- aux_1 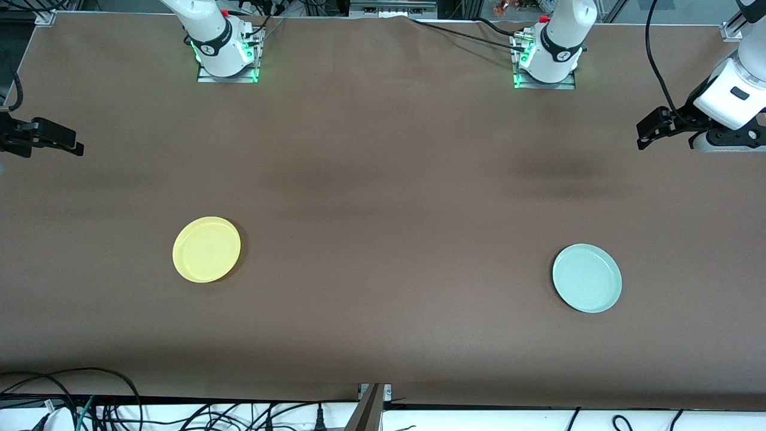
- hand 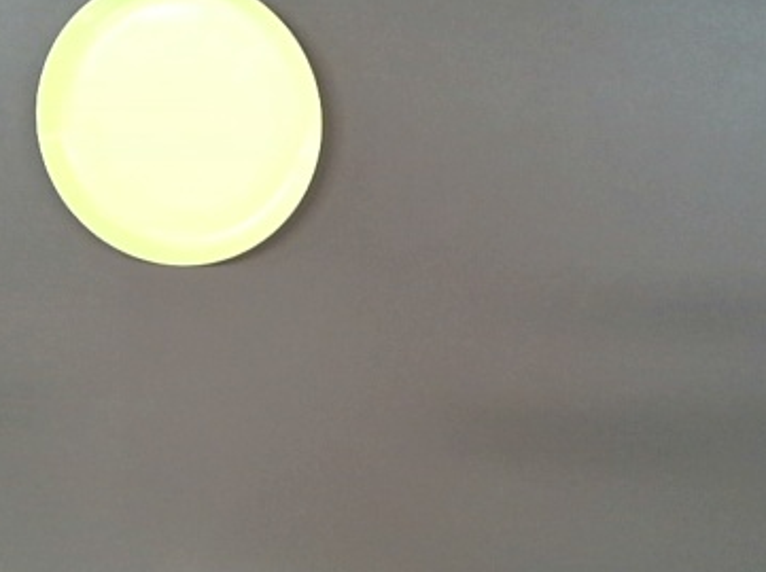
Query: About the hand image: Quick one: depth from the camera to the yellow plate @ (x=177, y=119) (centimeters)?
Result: 54.1
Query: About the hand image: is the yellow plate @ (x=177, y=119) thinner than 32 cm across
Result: Yes
